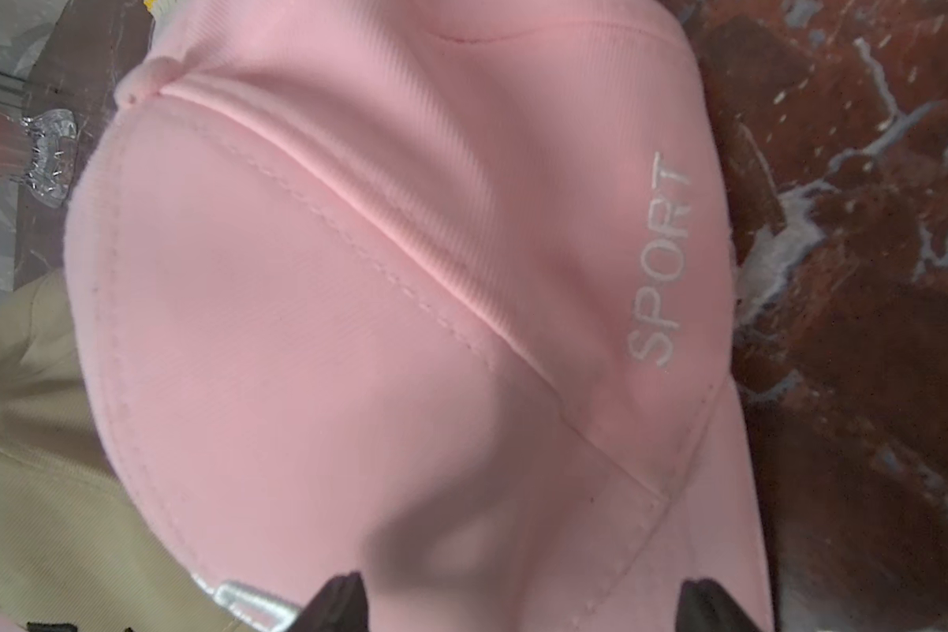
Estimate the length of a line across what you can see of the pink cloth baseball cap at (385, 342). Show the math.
Physical size ≈ 13.6 cm
Edges: (85, 376), (731, 304)
Apparent size = √((731 − 85)² + (376 − 304)²) = 650 px
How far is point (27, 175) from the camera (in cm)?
51.4
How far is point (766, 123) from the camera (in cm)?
13.3
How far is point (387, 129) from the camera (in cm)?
10.2
